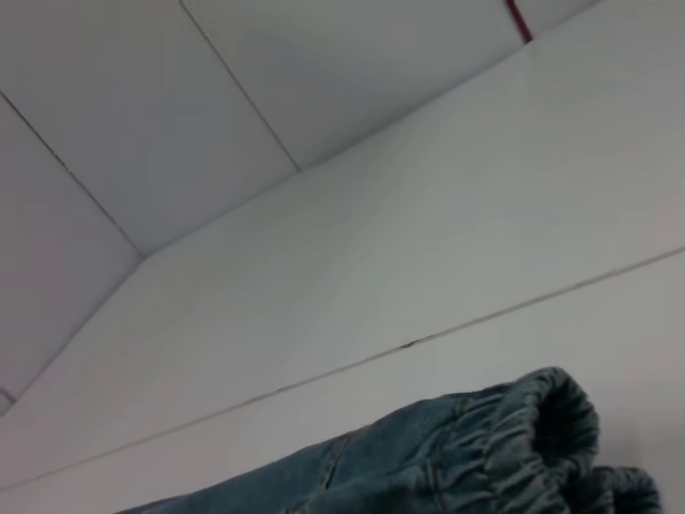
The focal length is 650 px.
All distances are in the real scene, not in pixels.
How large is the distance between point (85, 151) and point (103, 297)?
24.6cm

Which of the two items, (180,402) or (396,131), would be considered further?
(396,131)

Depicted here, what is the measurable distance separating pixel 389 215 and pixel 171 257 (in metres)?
0.579

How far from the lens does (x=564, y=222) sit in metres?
0.453

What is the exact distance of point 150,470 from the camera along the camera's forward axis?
0.512m

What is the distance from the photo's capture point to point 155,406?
61.5 centimetres

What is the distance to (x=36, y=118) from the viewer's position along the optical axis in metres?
1.067

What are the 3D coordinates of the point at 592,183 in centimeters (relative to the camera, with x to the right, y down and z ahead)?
(17.8, -5.5, 47.6)

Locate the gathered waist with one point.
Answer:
(535, 429)

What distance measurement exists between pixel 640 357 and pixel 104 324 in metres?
0.870

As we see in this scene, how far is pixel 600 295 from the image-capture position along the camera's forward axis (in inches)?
14.31

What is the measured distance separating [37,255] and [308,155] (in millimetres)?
454

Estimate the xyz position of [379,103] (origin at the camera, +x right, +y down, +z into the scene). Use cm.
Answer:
(4.5, -22.9, 95.6)

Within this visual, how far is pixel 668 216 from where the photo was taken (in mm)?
388

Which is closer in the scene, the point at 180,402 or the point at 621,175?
the point at 621,175

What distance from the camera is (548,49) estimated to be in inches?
32.25

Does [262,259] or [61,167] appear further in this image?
[61,167]

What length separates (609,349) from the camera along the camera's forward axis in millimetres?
324
